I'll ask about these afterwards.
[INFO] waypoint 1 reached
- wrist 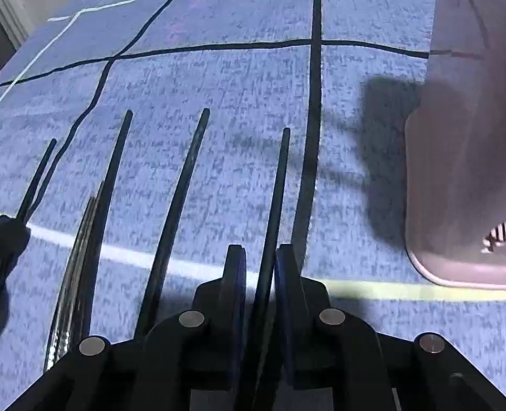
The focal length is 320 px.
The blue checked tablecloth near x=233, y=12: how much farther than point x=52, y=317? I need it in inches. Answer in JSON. {"estimate_in": 4.5}
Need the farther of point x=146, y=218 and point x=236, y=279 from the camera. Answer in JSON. {"estimate": "point x=146, y=218"}
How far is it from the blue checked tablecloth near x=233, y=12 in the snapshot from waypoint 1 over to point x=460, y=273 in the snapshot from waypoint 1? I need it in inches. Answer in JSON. {"estimate_in": 10.2}
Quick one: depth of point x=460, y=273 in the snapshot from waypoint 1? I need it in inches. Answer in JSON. {"estimate_in": 4.1}
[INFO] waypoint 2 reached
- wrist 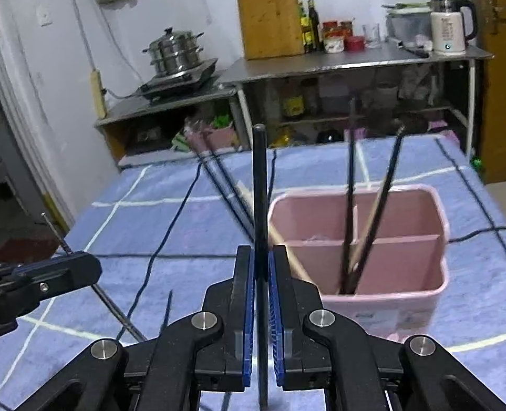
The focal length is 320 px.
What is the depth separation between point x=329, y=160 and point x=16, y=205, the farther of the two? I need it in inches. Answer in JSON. {"estimate_in": 69.9}
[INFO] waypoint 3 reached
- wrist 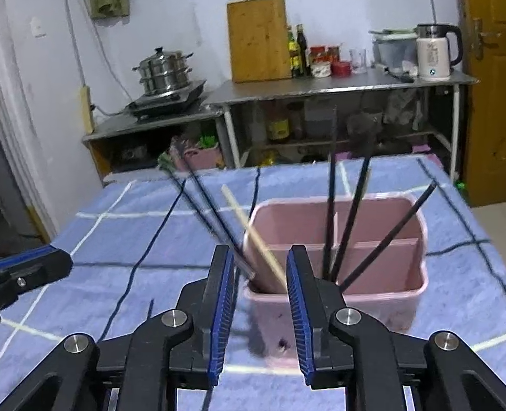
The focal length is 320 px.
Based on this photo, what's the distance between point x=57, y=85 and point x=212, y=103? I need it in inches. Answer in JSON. {"estimate_in": 29.3}
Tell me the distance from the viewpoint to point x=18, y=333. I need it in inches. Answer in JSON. {"estimate_in": 14.3}
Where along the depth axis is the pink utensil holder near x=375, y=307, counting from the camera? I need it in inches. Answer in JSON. {"estimate_in": 8.9}
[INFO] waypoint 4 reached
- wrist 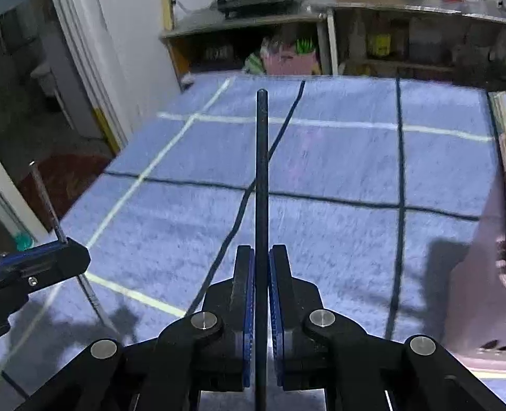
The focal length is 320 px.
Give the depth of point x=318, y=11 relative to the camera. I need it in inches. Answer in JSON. {"estimate_in": 39.7}
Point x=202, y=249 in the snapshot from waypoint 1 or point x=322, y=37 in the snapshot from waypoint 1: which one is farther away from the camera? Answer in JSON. {"estimate": "point x=322, y=37 in the snapshot from waypoint 1"}
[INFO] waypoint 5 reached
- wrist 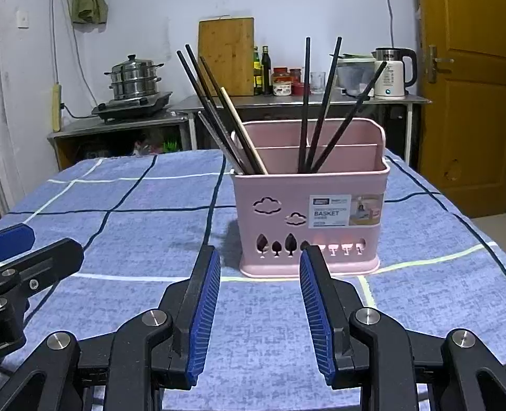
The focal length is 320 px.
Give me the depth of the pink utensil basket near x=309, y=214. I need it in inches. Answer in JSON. {"estimate_in": 11.6}
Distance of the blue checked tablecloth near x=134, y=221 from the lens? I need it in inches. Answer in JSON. {"estimate_in": 17.7}
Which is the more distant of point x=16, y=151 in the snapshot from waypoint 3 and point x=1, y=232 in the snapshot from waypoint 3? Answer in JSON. {"estimate": "point x=1, y=232 in the snapshot from waypoint 3"}
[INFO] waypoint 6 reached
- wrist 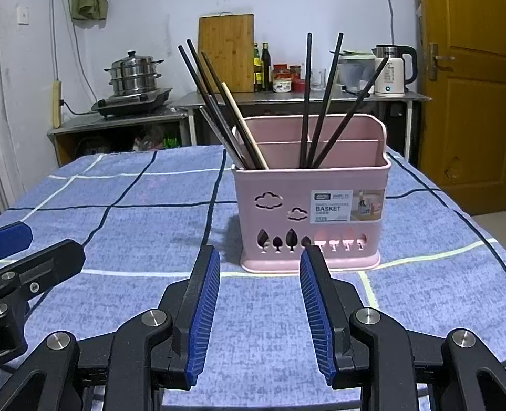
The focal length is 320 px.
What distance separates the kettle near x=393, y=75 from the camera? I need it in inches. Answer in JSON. {"estimate_in": 48.7}
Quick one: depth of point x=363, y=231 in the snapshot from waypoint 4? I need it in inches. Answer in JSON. {"estimate_in": 11.5}
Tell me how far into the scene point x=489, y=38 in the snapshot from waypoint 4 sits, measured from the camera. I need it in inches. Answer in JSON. {"estimate_in": 40.7}
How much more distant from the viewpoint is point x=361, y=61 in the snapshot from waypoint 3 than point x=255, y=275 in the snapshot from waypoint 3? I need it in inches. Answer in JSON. {"estimate_in": 44.4}
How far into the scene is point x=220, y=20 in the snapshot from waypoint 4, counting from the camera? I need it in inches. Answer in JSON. {"estimate_in": 46.1}
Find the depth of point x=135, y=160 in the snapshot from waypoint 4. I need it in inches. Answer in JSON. {"estimate_in": 17.9}
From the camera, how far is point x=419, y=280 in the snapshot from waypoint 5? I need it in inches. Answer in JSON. {"estimate_in": 11.2}
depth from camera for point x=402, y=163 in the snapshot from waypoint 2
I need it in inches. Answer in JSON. {"estimate_in": 20.8}
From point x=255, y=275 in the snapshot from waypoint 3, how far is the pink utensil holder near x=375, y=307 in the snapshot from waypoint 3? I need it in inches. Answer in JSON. {"estimate_in": 4.0}
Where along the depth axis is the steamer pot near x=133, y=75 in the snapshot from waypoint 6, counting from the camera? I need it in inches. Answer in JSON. {"estimate_in": 54.8}
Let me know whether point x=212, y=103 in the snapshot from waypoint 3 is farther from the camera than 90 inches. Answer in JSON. {"estimate": false}
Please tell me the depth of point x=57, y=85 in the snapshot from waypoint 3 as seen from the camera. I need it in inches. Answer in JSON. {"estimate_in": 47.8}
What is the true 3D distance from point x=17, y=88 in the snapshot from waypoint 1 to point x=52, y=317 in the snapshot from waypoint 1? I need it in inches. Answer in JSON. {"estimate_in": 10.6}
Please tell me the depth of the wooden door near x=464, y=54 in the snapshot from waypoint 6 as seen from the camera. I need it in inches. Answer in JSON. {"estimate_in": 49.1}
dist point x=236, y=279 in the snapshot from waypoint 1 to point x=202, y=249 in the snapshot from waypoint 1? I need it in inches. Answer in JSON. {"estimate_in": 1.8}
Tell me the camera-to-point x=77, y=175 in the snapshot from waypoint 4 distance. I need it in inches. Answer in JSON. {"estimate_in": 68.8}
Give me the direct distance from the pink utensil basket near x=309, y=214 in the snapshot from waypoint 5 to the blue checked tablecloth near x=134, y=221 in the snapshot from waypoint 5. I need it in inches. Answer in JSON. {"estimate_in": 10.7}
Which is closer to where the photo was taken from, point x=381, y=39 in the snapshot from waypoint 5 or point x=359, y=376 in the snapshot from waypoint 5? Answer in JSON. {"estimate": "point x=359, y=376 in the snapshot from waypoint 5"}
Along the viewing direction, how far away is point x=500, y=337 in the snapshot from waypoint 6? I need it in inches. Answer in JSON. {"estimate_in": 7.7}
